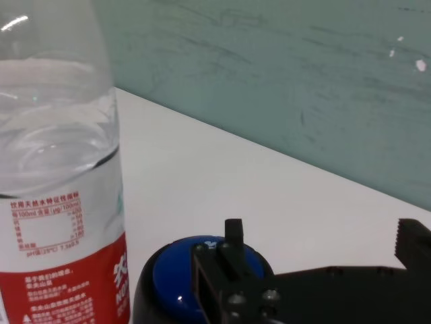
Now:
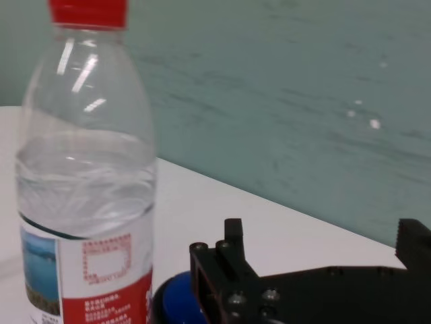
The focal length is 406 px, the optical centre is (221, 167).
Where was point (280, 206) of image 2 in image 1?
[304, 165]
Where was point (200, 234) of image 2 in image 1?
[210, 194]
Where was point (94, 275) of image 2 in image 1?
[32, 244]
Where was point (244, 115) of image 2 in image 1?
[265, 60]
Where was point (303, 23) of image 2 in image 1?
out of view
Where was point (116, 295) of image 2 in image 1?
[68, 270]
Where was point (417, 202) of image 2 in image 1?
out of view
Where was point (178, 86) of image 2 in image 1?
[193, 28]
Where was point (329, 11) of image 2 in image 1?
out of view
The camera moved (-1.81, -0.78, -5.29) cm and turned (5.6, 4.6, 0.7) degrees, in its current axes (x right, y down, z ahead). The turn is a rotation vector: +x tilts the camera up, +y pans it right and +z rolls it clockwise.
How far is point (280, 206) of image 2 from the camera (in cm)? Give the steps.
Match in image 1: (304, 165)
Lens distortion: small
With the camera's turn undone = (304, 165) rotated by (-5.6, -4.6, -0.7) degrees = (271, 204)
Parallax in x = 271 - 280 = -9 px, too small to triangulate
Depth by eye ~ 50.0 cm
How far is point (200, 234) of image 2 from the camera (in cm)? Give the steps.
Match in image 1: (210, 194)
Lens distortion: small
With the camera's turn undone = (210, 194) rotated by (-5.6, -4.6, -0.7) degrees = (177, 235)
Parallax in x = 177 - 200 = -23 px
Pixels from centre = 177 - 221 = -44 px
Depth = (focal length * move right - pixels from centre * move ahead) / parallax = (406 * (-1.81) - (-44) * (-5.29)) / (-23) = (-734.86 - 232.76) / (-23) = -967.62 / (-23) = 42.1 cm
